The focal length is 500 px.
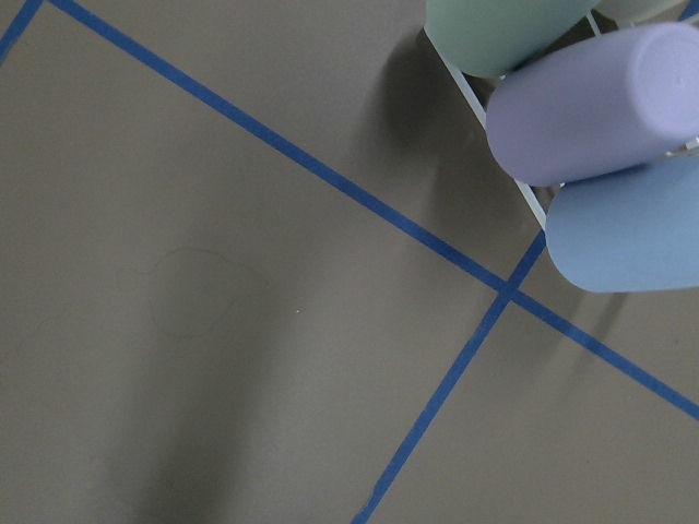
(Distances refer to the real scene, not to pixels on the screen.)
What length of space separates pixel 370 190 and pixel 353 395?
0.151 metres

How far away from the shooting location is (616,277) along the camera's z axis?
0.275m

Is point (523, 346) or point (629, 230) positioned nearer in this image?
point (629, 230)

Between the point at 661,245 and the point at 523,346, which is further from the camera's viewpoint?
the point at 523,346

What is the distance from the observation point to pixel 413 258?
369 millimetres

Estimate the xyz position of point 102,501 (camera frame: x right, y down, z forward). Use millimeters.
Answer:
(-180, 176, 365)

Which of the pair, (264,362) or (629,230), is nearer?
(629,230)

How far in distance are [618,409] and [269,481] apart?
0.878ft

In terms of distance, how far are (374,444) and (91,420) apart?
206 mm

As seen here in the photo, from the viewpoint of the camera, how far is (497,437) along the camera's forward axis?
377 millimetres

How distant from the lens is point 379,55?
36.4 centimetres

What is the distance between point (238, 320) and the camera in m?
0.365

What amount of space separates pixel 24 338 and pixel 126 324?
73 millimetres

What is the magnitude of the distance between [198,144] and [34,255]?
14.1 cm

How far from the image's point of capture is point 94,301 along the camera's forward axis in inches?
14.18

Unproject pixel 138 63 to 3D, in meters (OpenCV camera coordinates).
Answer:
(-0.150, -0.139, 0.356)

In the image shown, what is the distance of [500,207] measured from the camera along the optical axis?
371 mm

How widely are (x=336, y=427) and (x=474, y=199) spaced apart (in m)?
0.196

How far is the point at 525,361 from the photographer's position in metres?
0.376

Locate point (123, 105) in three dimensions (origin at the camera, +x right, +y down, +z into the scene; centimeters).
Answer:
(-16.0, -11.0, 35.7)

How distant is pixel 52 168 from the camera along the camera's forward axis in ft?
1.167
